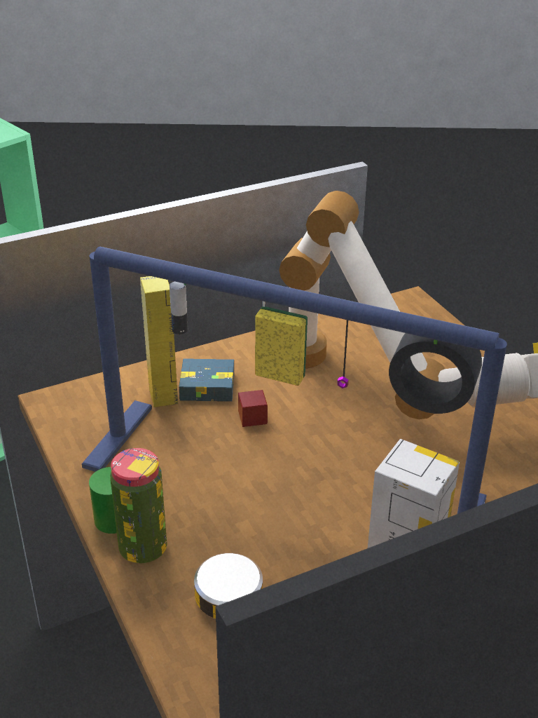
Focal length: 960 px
[request] Measure how far the can at (225, 580) and the box at (207, 380) are from each other.
[reply] Approximately 0.42 meters
[request] Determine the distance from the sponge at (280, 345) to the point at (121, 506).
[reply] Approximately 0.28 meters
[request] Would you say the point at (521, 348) is behind the box at (207, 380), depth-wise, from the camera's view? True or false?
[reply] True
[request] How far is the sponge at (280, 345) from me, looking through this camera?
[reply] Approximately 1.20 meters
[request] How far is the can at (225, 580) from me, looking through this camera?
[reply] Approximately 1.18 meters
[request] Where along the depth axis is the point at (439, 357), counting from the camera?
[reply] Approximately 1.63 meters
[request] Work out how far the point at (121, 506) is from the camera's viewpoint.
[reply] Approximately 1.19 meters
[request] Tell me the depth offset from the point at (433, 333) to the point at (66, 547).
[reply] Approximately 0.95 meters
